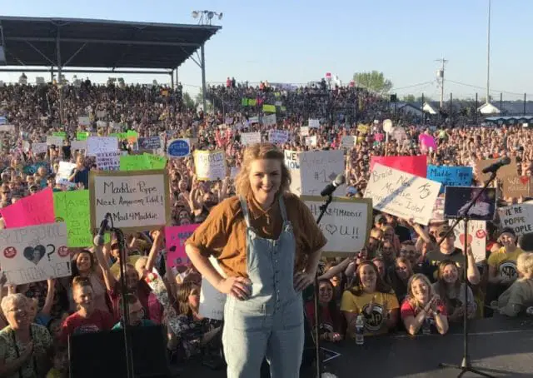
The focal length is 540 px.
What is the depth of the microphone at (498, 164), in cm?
352.7
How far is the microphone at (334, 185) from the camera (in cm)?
297.6
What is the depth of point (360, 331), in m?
4.293
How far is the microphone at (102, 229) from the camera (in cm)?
306.1
